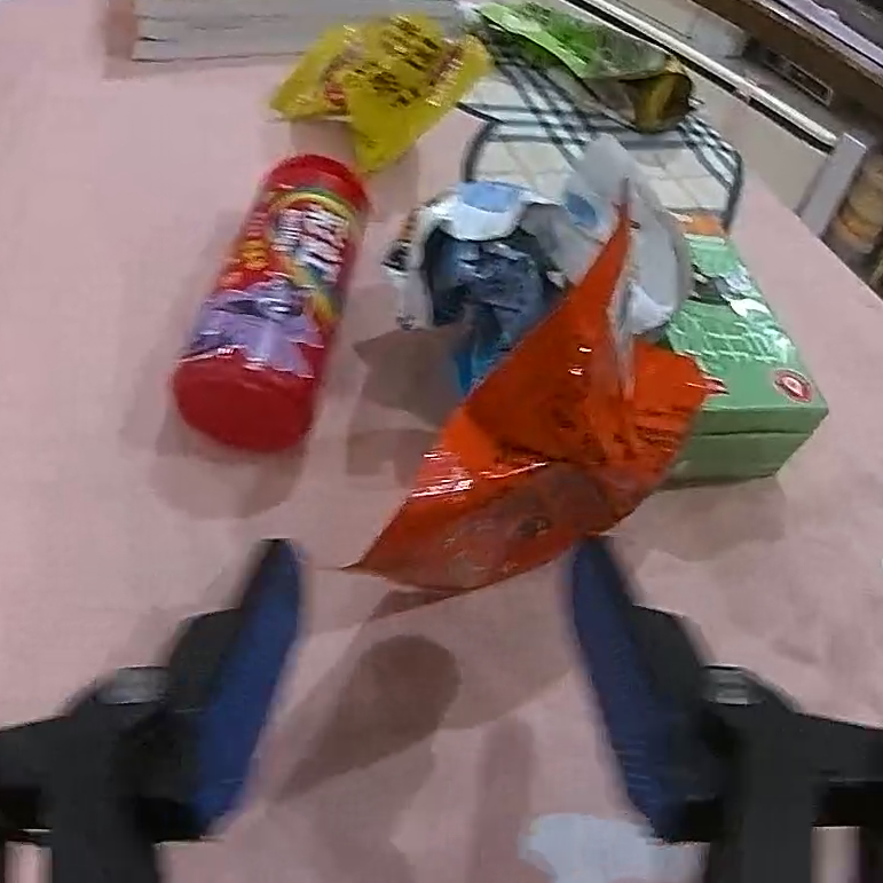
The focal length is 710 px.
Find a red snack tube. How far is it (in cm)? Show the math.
Pixel: (281, 299)
Edges: (215, 282), (342, 318)
Size in the image = √((342 − 215)² + (318 − 282)²) = 132 px
True size ≈ 3.2 cm
Depth = focal length × true size / size in the image = 710 × 3.2 / 132 = 17.2 cm
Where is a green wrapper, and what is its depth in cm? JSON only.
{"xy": [578, 47], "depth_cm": 32.7}
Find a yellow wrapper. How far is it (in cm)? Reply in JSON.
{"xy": [384, 81], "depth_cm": 22.2}
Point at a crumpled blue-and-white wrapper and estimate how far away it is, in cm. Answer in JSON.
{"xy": [475, 276], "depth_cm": 15.5}
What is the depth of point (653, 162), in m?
0.303
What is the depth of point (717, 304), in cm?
19.3
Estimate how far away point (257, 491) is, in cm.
15.5
